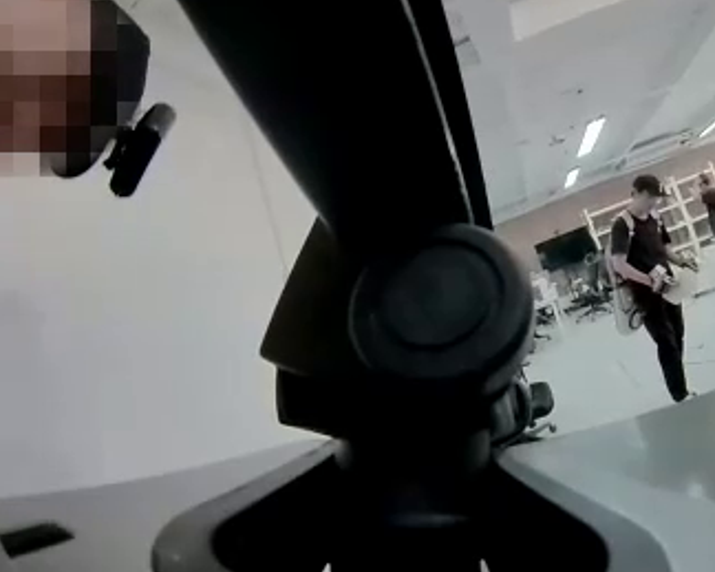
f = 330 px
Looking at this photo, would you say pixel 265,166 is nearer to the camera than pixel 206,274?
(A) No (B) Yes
(A) No
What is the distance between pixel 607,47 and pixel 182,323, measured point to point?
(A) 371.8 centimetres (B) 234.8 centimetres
(A) 371.8 centimetres
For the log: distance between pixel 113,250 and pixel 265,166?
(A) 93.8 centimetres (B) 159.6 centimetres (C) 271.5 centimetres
(A) 93.8 centimetres
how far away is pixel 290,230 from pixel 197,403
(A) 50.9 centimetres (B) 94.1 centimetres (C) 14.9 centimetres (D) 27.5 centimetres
(B) 94.1 centimetres
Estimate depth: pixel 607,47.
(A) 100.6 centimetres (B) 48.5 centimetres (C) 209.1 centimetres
(C) 209.1 centimetres
